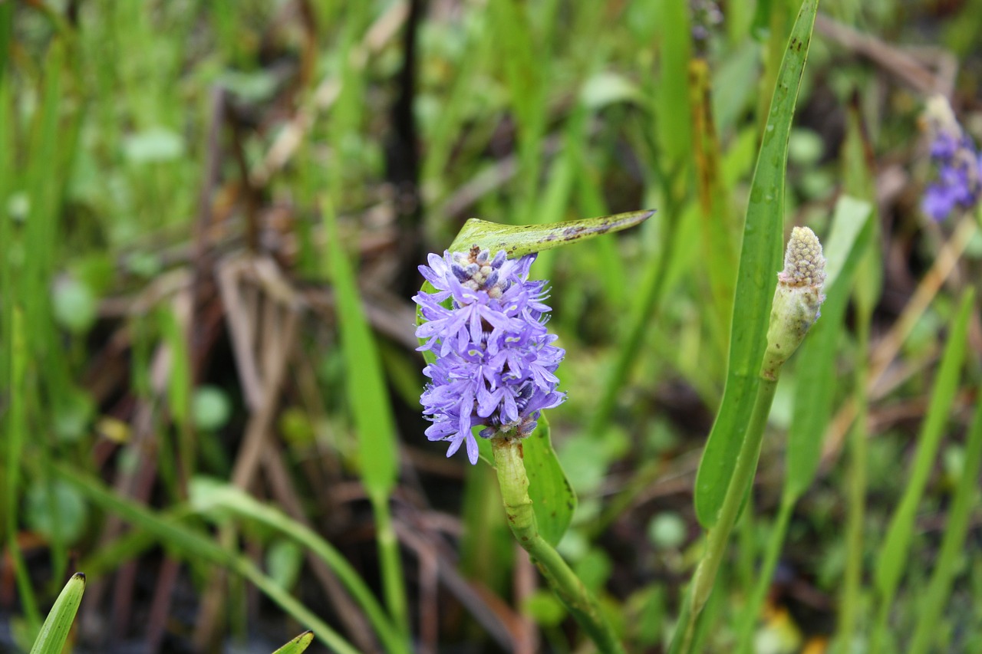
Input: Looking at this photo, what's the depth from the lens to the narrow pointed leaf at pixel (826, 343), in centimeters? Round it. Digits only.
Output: 47
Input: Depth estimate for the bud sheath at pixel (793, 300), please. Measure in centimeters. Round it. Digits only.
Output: 34
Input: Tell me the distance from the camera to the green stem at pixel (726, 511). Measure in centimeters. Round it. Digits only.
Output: 38
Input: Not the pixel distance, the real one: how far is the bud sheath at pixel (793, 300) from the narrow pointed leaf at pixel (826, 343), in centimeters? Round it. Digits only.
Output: 13
